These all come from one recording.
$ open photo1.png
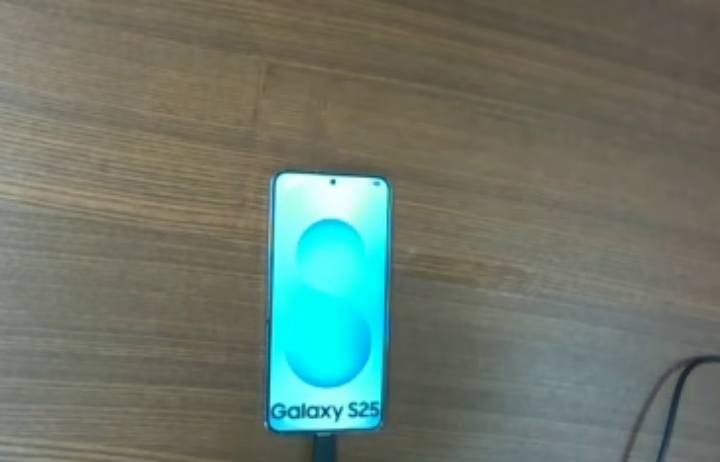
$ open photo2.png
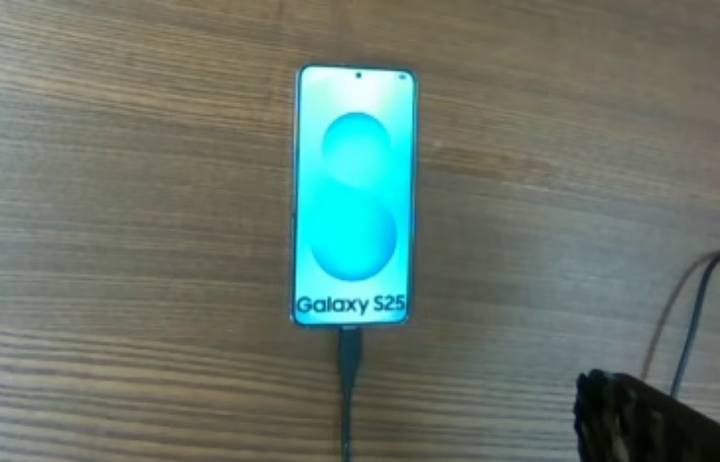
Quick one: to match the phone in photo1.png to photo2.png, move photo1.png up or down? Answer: Up
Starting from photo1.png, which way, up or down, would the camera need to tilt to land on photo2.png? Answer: Down
